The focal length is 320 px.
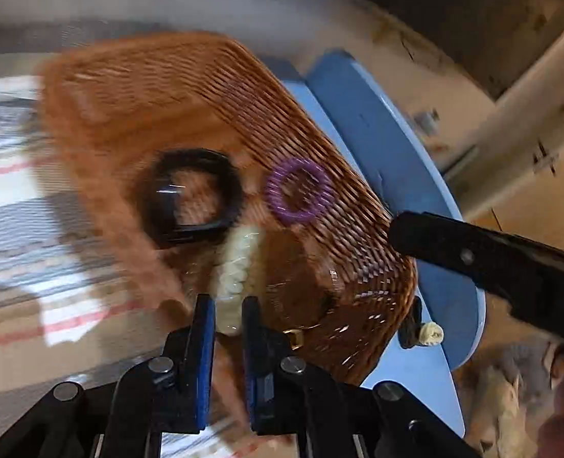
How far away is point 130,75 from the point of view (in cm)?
20.6

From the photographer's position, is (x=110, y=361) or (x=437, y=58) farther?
(x=437, y=58)

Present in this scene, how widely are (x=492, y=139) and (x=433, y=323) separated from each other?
1.883 m

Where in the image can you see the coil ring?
(299,191)

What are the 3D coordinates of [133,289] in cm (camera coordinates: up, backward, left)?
(-4.0, -18.5, 9.5)

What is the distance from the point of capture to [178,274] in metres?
0.180

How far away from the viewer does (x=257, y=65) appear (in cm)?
25.6

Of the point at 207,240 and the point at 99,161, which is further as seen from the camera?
the point at 207,240

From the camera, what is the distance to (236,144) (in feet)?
0.883

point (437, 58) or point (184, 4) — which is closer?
point (184, 4)

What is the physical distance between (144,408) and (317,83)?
435 mm

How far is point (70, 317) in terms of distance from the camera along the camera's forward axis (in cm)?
15.5

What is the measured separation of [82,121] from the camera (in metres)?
0.189

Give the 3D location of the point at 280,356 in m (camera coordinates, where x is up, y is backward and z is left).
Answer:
(-0.037, -0.086, 0.000)

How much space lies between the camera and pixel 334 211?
0.261 metres

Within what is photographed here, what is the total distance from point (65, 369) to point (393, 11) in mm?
412

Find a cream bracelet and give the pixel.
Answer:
(240, 264)

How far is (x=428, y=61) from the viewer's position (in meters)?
0.553

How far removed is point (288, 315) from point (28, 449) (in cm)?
19.3

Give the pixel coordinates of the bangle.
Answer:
[191,198]

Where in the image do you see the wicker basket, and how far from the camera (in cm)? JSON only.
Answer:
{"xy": [142, 88], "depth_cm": 22.5}
